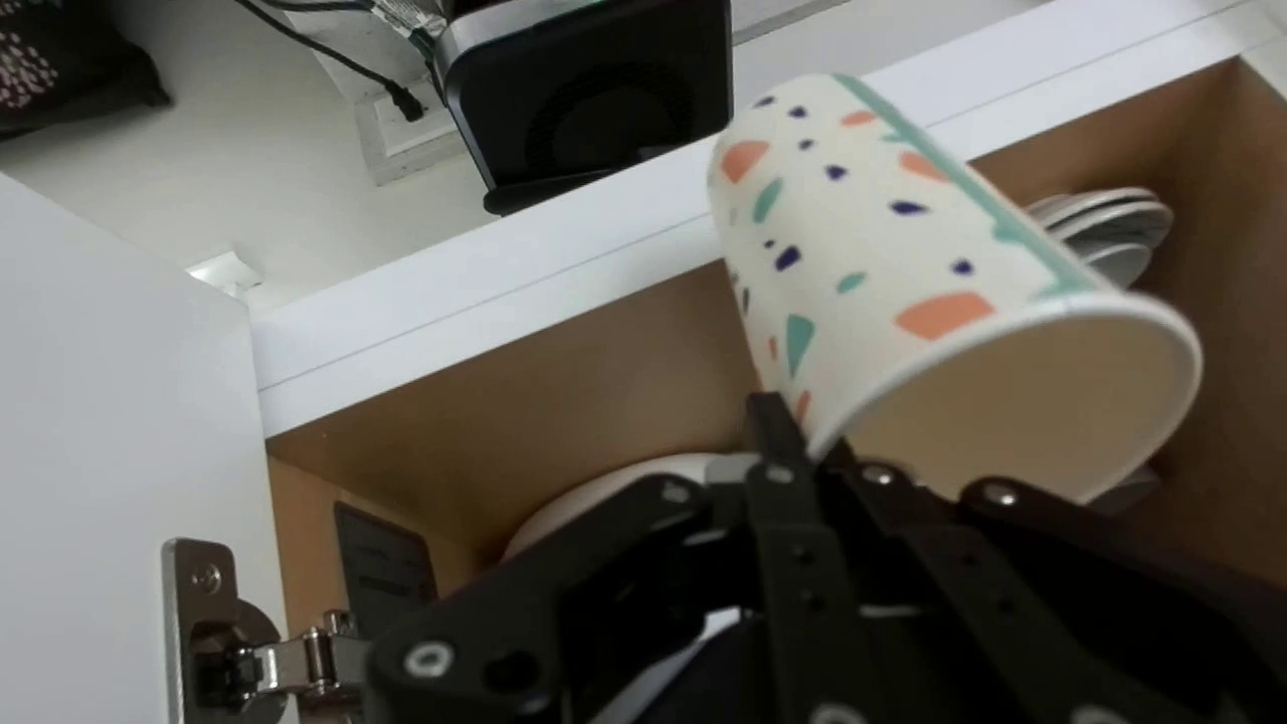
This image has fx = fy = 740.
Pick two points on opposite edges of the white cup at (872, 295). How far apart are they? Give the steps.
Actual span ≈ 13.0 cm
Endpoints: (708, 176), (1122, 476)
Span in the image = √((1122 − 708)² + (476 − 176)²) = 511 px
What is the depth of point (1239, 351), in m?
0.29
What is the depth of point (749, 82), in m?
0.73
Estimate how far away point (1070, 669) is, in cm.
7.5
